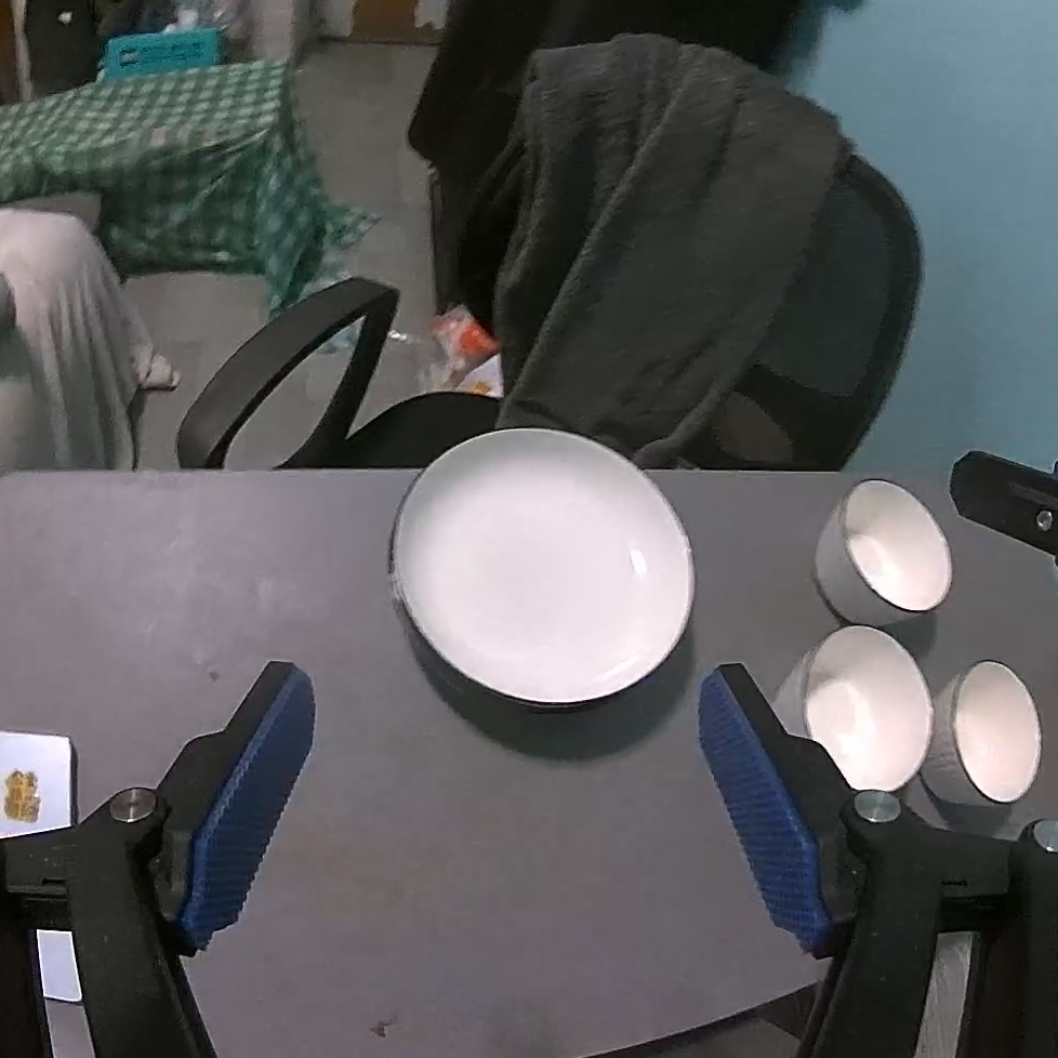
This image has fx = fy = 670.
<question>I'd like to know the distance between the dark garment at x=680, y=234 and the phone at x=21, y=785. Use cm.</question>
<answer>62.2 cm</answer>
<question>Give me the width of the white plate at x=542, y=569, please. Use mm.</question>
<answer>173 mm</answer>
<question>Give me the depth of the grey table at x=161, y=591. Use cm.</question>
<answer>34.7 cm</answer>
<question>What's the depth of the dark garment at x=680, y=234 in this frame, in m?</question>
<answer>0.529 m</answer>
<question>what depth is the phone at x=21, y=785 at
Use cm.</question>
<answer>26.3 cm</answer>
